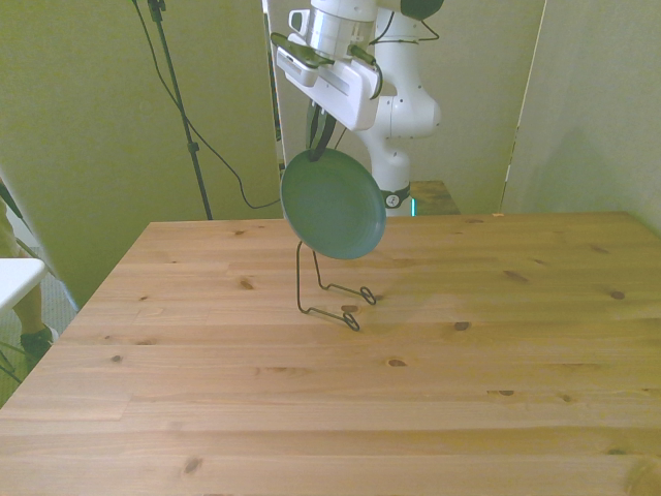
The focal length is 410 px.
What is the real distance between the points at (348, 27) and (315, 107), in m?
0.14
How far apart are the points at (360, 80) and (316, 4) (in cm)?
10.9
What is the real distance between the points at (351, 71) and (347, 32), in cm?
4.7
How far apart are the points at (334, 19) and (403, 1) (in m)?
0.12
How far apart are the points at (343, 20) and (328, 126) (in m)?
0.16
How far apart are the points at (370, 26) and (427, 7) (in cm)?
9.7
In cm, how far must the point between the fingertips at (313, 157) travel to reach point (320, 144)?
3.5
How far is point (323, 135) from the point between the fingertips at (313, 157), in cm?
5.1
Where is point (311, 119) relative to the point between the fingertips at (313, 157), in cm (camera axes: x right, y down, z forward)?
-0.2, -5.1, -4.2
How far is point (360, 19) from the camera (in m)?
0.51
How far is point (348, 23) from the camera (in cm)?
51.0
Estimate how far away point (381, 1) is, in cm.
57.1
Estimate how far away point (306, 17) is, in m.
0.55
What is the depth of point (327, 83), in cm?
57.4
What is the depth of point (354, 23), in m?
0.51
